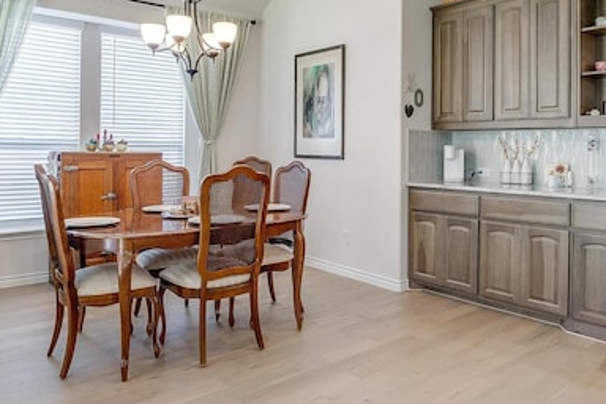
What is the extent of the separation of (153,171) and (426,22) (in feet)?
8.66

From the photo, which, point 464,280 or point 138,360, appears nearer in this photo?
point 138,360

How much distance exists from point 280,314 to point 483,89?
2.34 m

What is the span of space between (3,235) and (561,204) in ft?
14.5

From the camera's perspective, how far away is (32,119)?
16.2 feet

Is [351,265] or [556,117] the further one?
[351,265]

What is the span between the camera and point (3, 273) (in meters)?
4.82

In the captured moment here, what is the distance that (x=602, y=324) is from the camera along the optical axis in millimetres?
3092

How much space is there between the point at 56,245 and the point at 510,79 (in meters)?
3.21

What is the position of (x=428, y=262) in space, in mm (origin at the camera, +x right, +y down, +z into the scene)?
(1025, 489, 4230)

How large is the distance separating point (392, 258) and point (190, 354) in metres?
1.91

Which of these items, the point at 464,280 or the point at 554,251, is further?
the point at 464,280

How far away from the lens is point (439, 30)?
172 inches

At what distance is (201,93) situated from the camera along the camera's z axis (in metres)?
5.58

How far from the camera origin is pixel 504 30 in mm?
3836

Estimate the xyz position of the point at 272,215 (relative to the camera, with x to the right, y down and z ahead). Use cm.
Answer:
(-19, 8, 354)

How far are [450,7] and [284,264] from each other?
257cm

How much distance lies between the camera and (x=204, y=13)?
5511mm

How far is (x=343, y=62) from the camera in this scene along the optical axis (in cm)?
480

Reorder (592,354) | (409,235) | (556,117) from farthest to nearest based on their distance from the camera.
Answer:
(409,235) → (556,117) → (592,354)

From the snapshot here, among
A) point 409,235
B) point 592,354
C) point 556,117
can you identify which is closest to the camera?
point 592,354

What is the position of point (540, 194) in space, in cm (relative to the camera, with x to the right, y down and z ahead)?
(158, -4, 333)

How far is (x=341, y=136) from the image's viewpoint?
16.1ft
